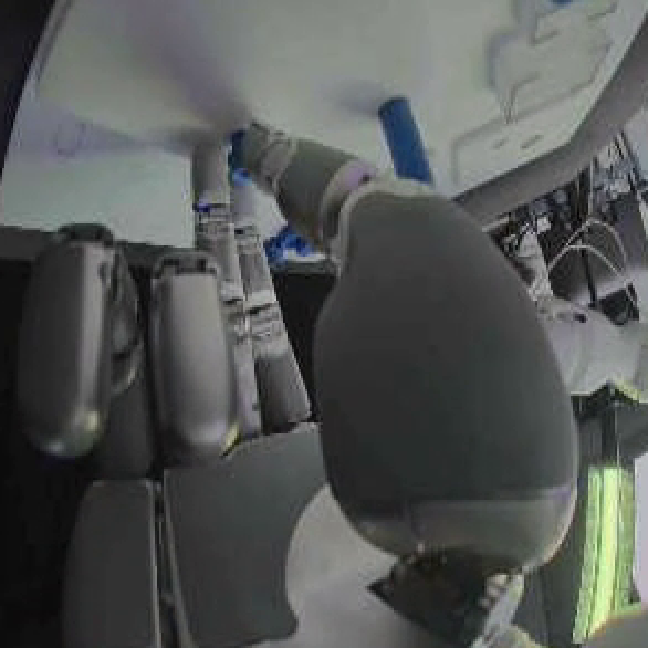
How far does pixel [244, 71] lie from the point of view of this shot?
(A) 12 centimetres (B) 9 centimetres (C) 6 centimetres
Answer: B
How do pixel [372, 85] and pixel [328, 43] compare, which is closer to the camera?
(A) pixel [372, 85] (B) pixel [328, 43]
Answer: B
depth from camera for the peg near [405, 138]
(A) 26 centimetres (B) 12 centimetres
Answer: B
What's the distance from my viewpoint to pixel [452, 63]?
(A) 11 centimetres (B) 5 centimetres
Answer: A
Depth of pixel [472, 113] from the viewer?
(A) 27 centimetres (B) 76 centimetres (C) 16 centimetres (D) 46 centimetres
Answer: C
For the log: distance between the peg near [405, 138] and pixel [244, 71]?
(A) 11 centimetres (B) 3 centimetres (C) 7 centimetres (D) 5 centimetres
Answer: C
What is the Euclidean distance between pixel [372, 85] and pixel [472, 113]?
(A) 10 centimetres (B) 5 centimetres
Answer: A
How far is pixel [545, 25] from where the picture was taken?
(A) 14 centimetres (B) 8 centimetres
Answer: B
